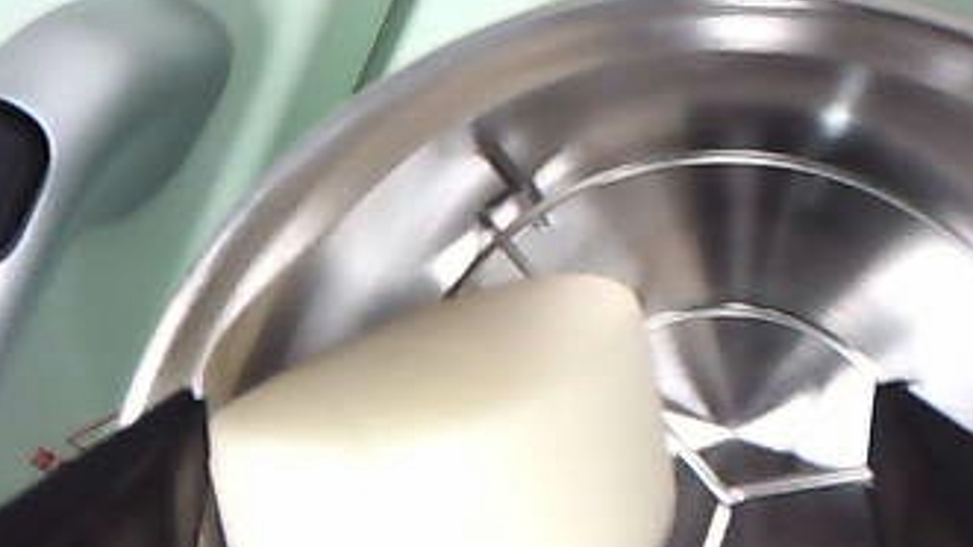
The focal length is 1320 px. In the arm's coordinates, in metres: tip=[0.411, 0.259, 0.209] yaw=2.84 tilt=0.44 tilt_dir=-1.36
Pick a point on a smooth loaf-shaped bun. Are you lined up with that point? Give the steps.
Smooth loaf-shaped bun: pixel (454, 486)
Going straight down, the gripper lands at: (616, 355)
Error right in the picture ≈ -0.016 m
Error up in the picture ≈ -0.012 m
Picture right, in the arm's axes = (cos(yaw), sin(yaw)) = (cos(2.84), sin(2.84)) = (-0.955, 0.297)
Picture up, in the arm's axes = (-sin(yaw), cos(yaw)) = (-0.297, -0.955)
Move = error right · picture right + error up · picture up = -0.016 · (-0.955, 0.297) + (-0.012) · (-0.297, -0.955) = (0.019, 0.007) m
New position = tip + move = (0.411, 0.259) + (0.019, 0.007) = (0.430, 0.266) m
Distance to move = √(0.019² + 0.007²) = 0.02025 m
Lined up (within 0.02 m)? 0.02025 ≥ 0.02, so no
